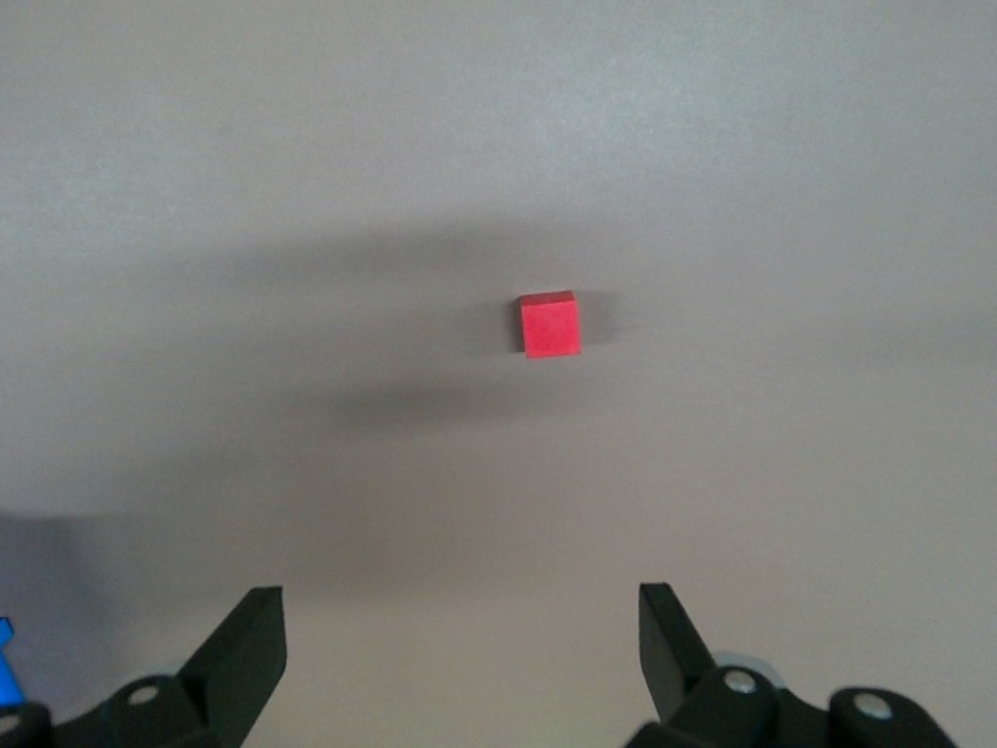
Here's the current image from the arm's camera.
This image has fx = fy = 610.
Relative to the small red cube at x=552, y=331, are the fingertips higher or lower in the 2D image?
In the 2D image, the fingertips appear lower than the small red cube at x=552, y=331.

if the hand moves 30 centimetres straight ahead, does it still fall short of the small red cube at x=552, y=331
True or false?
false

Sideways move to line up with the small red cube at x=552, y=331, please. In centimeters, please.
The arm's lateral step to align the jaws with the small red cube at x=552, y=331 is 4.5 centimetres right.

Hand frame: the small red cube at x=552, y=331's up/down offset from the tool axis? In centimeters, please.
Seen from the wrist camera, the small red cube at x=552, y=331 sits off the gripper axis vertically, at 6.3 centimetres up.

